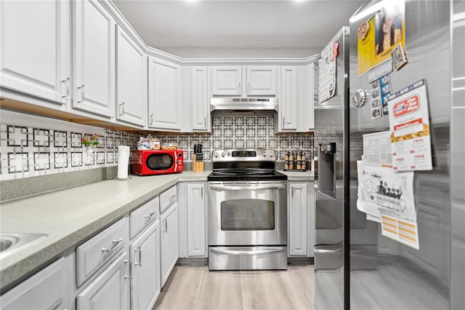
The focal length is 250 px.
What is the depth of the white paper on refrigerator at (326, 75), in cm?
134.0
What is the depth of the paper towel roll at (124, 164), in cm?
215.4
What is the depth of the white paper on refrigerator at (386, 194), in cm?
86.3
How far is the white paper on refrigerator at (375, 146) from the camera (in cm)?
90.6
